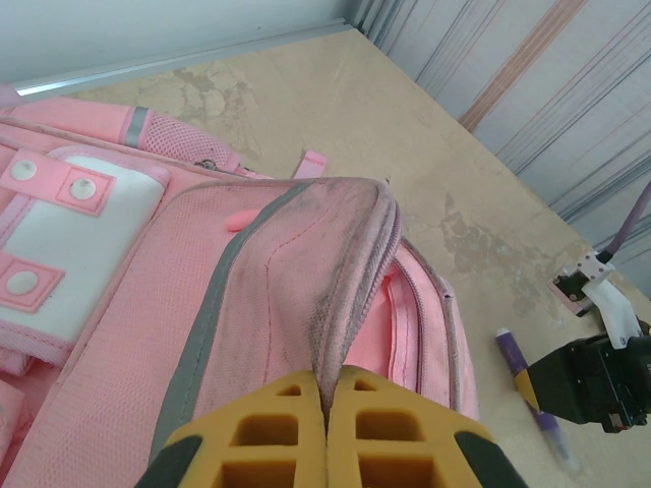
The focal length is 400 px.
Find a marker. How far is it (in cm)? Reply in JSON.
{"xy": [512, 353], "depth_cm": 39.7}
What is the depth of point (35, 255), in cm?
21.0
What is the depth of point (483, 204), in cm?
52.5
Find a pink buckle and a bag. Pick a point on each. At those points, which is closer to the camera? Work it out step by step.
Pink buckle: at (57, 182), depth ≈ 22.8 cm
Bag: at (175, 279), depth ≈ 19.9 cm
Depths: 19.9 < 22.8
Closer to the camera: bag
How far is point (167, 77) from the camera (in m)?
0.439
